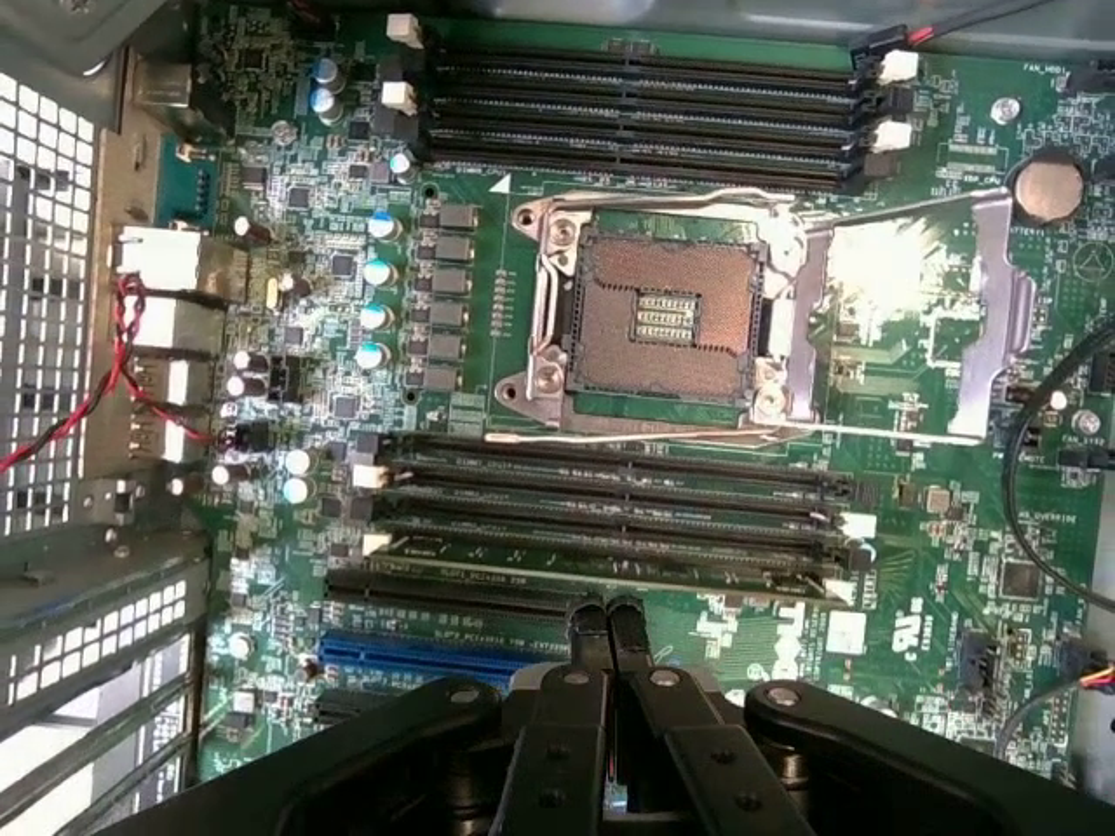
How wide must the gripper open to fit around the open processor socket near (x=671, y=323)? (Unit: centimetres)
7.9 centimetres.
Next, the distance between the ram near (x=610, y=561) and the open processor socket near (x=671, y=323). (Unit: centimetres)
7.9 centimetres.
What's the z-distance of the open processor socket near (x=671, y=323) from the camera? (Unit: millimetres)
218 millimetres.
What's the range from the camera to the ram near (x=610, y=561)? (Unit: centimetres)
22.1 centimetres.
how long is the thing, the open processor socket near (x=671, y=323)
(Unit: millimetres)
133 millimetres.
